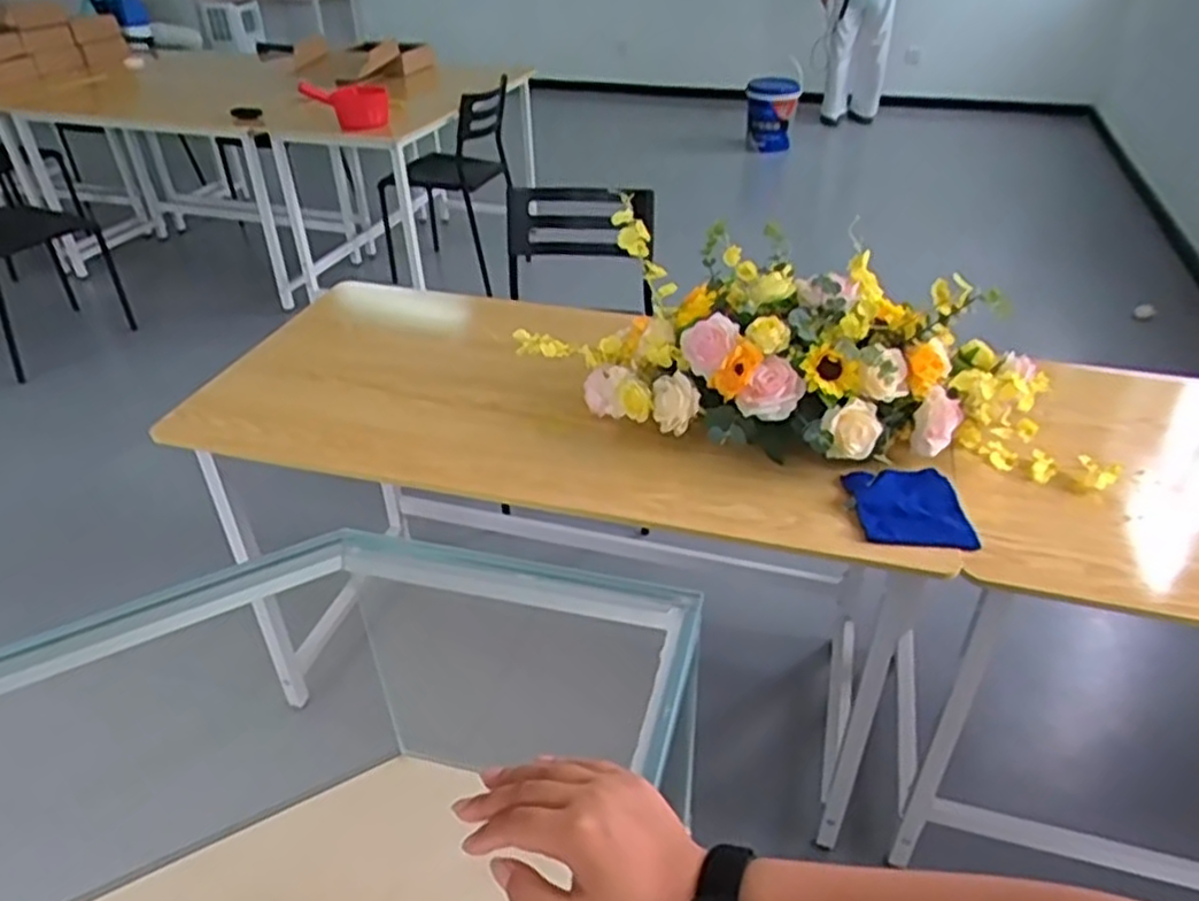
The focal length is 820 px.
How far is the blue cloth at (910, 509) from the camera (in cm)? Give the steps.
Opposite edges: (840, 477), (980, 547)
Real size ≈ 21.1 cm
Size in pixels = sqrt((980 - 840)^2 + (547 - 477)^2) = 157 px
Distance from the camera = focal length * real size / size in pixels = 820 * 21.1 / 157 = 110.2 cm
